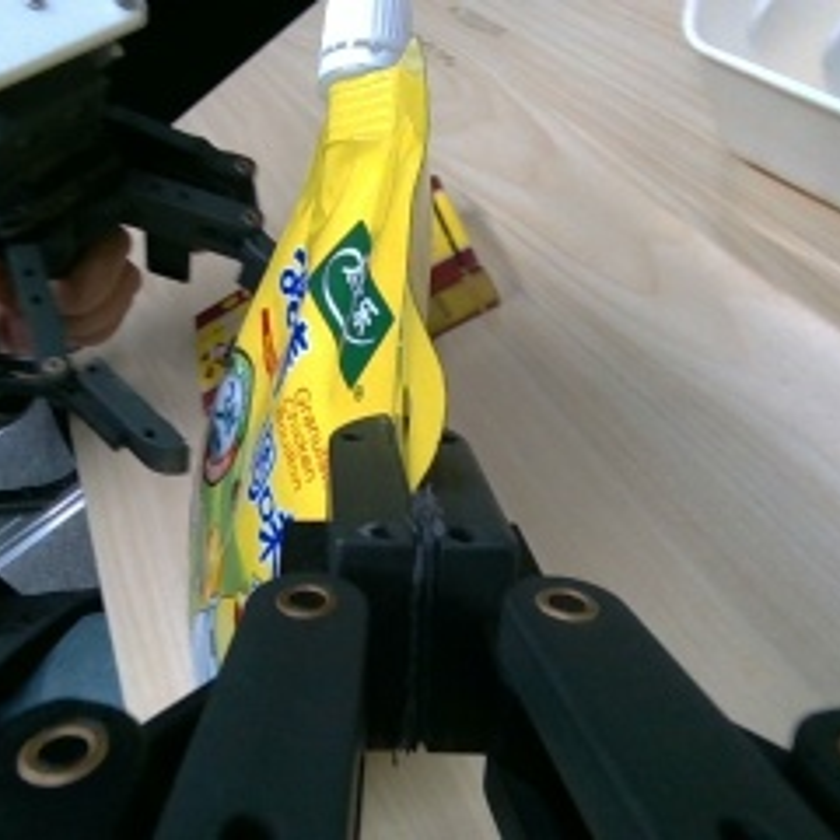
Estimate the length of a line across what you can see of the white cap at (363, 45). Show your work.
Real size ≈ 1.8 cm
Edge pixels: (323, 45), (407, 45)
Size in pixels = 407 − 323 = 84 px
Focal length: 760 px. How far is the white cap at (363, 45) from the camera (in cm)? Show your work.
Distance = focal length × real size ÷ size in pixels = 760 × 1.8 ÷ 84 = 16.3 cm
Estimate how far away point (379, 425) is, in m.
0.111
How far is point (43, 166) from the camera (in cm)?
24.9
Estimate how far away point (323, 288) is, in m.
0.138
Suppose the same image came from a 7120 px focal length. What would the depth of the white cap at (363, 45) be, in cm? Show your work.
Distance = focal length × real size ÷ size in pixels = 7120 × 1.8 ÷ 84 = 152.6 cm
